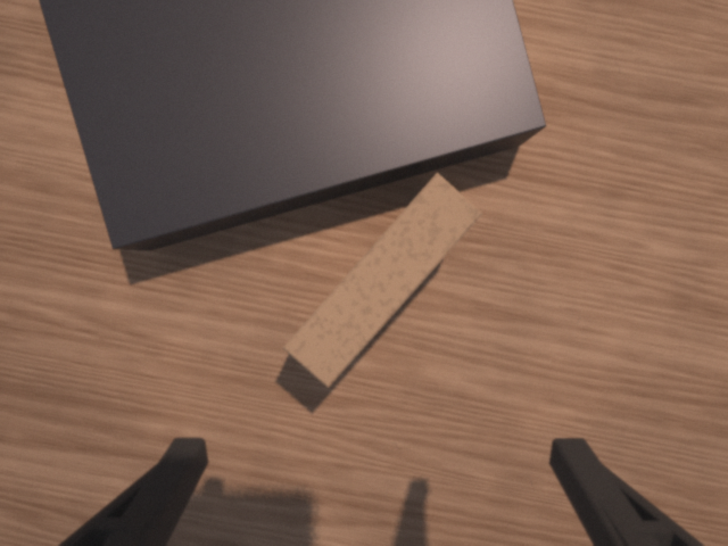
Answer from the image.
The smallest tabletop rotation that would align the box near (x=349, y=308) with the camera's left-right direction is 49°.
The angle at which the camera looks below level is 88°.
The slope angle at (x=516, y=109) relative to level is 0°.
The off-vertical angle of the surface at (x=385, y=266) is 90°.
